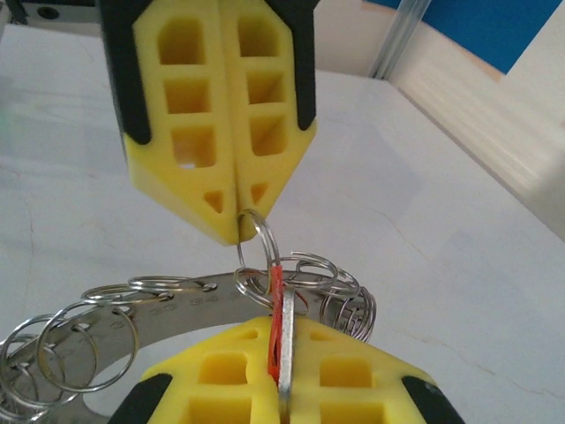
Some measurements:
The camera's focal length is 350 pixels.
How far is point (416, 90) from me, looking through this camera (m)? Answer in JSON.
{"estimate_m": 0.765}
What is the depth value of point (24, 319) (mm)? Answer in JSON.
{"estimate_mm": 219}
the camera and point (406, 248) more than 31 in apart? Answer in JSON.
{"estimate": false}
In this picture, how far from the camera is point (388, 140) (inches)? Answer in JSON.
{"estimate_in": 22.4}
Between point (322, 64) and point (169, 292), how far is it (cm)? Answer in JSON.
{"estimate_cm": 76.1}
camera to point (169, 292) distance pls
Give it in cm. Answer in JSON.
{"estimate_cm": 12.0}
